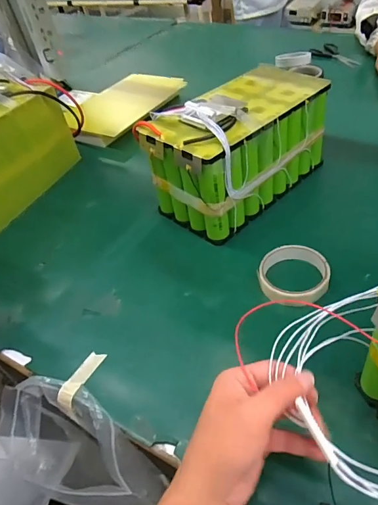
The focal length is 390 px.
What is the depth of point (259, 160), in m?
0.531
